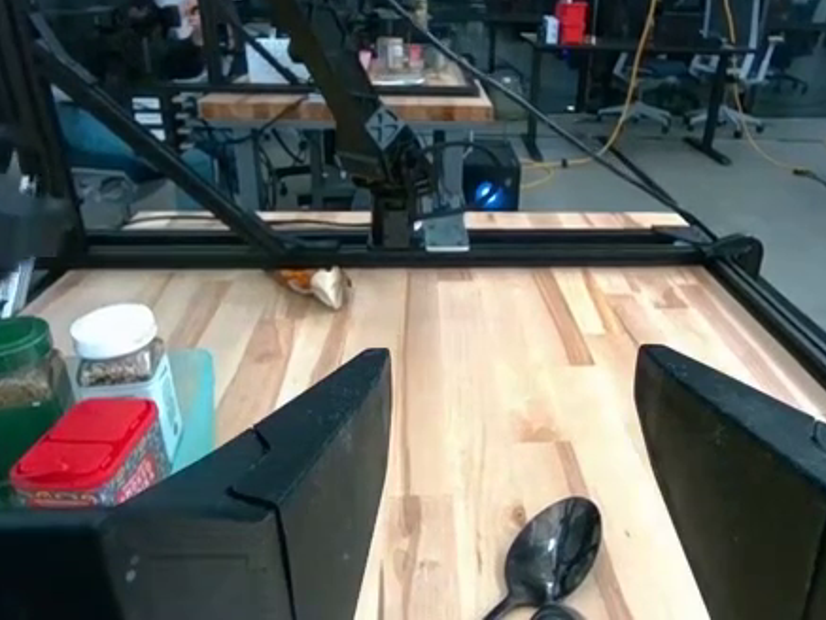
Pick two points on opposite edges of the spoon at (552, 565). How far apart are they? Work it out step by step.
Actual size: about 4.2 cm
Edge pixels: (511, 549), (583, 578)
Size in the image = sqrt((583 - 511)^2 + (578 - 549)^2) = 78 px
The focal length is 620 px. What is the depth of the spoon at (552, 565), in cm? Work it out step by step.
Depth = focal length * actual size / size in the image = 620 * 4.2 / 78 = 33.4 cm
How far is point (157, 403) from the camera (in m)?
0.358
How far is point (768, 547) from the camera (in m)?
0.069
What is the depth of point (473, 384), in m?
0.516
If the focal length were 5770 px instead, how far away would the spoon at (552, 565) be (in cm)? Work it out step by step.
Depth = focal length * actual size / size in the image = 5770 * 4.2 / 78 = 310.7 cm
